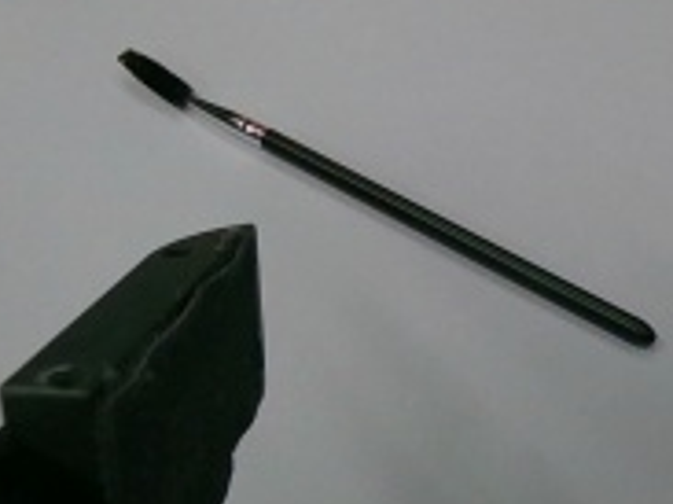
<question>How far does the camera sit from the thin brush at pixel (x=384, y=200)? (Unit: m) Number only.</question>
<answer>0.207</answer>
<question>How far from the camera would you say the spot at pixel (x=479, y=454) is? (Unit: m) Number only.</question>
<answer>0.165</answer>
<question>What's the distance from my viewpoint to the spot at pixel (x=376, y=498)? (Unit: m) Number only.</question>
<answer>0.164</answer>
